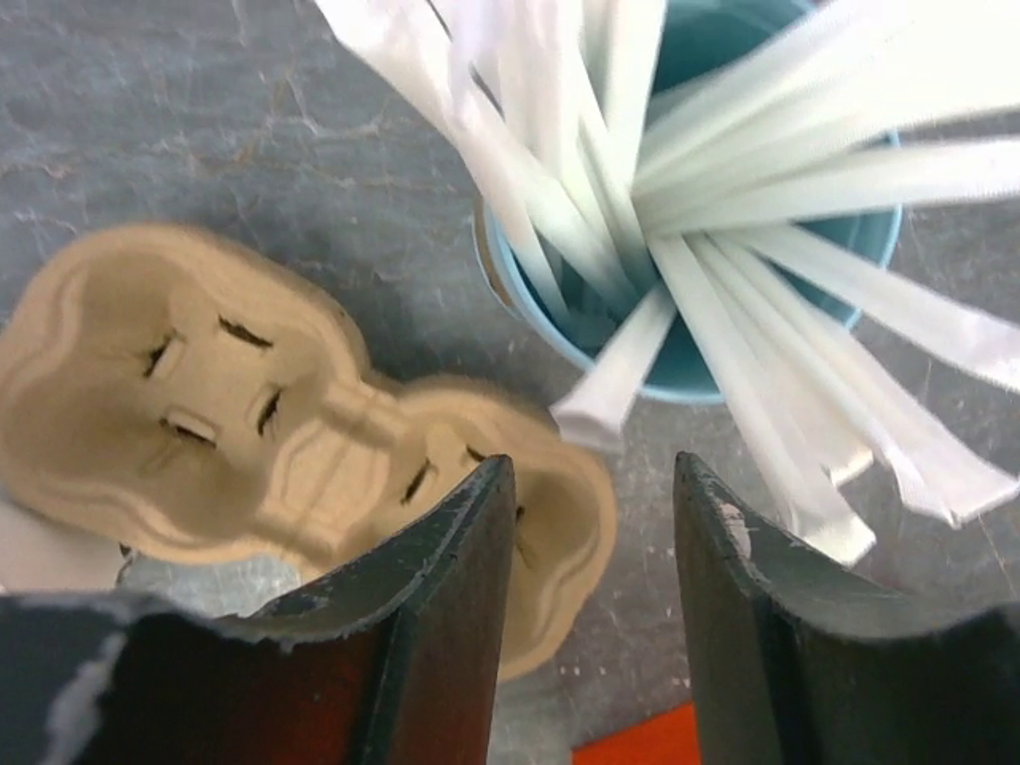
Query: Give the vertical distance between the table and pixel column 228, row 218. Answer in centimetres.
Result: 0.0 centimeters
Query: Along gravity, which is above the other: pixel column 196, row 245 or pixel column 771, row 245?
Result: pixel column 771, row 245
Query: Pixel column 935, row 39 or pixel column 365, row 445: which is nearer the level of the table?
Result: pixel column 365, row 445
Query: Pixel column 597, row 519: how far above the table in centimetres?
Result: 7.0 centimeters
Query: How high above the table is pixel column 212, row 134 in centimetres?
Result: 0.0 centimeters
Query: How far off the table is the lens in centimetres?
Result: 31.8 centimeters
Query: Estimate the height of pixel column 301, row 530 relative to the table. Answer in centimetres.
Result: 7.0 centimeters
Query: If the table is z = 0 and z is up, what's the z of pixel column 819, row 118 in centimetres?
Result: 16.0 centimeters
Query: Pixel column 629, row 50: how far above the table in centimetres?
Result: 16.2 centimeters
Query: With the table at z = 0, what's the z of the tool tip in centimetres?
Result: 17.6 centimeters
